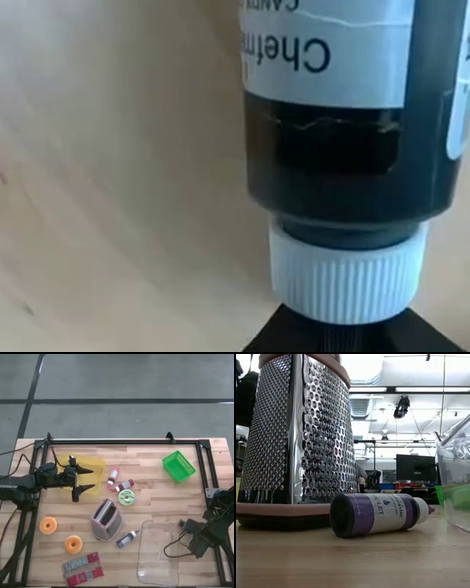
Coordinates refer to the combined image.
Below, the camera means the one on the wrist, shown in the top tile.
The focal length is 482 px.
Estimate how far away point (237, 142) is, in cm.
9.2
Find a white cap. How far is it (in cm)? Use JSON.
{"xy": [346, 278], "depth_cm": 7.9}
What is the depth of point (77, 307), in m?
0.10
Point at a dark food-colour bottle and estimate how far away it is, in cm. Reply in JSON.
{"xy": [358, 74], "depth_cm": 6.2}
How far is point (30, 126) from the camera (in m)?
0.08
